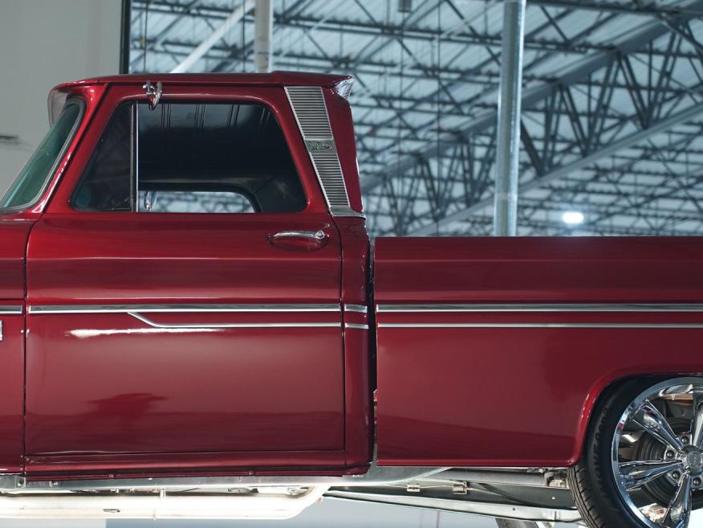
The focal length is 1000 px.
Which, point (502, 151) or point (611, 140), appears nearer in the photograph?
point (502, 151)

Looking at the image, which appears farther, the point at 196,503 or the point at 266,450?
the point at 196,503

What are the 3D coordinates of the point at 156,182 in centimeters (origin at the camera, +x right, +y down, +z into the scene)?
(-91, -38, 465)

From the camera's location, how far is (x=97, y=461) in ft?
11.8

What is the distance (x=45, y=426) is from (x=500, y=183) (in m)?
8.84

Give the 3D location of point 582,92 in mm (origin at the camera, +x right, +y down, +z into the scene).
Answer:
(5750, -4283, 25117)

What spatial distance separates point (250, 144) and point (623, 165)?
29123 millimetres

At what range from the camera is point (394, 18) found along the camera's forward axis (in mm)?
21378

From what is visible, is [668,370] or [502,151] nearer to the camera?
[668,370]

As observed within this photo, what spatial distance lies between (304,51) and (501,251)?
63.5ft

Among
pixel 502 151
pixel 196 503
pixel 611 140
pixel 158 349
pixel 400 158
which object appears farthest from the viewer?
pixel 400 158

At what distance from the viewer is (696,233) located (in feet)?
136

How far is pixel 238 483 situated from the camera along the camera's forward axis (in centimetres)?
373

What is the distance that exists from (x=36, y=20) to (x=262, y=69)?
4216 millimetres

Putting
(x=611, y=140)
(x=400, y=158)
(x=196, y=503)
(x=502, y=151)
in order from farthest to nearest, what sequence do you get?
(x=400, y=158), (x=611, y=140), (x=502, y=151), (x=196, y=503)

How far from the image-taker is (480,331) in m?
3.70

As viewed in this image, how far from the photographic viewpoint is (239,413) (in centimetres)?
363

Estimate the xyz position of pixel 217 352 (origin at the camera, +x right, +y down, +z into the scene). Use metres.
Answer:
(-0.49, 0.32, 3.63)

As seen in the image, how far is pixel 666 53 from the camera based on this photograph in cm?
2201

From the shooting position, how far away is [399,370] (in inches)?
144

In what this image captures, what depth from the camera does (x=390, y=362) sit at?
12.0 feet

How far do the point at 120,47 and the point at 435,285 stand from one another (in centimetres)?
494

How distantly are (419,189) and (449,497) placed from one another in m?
28.9
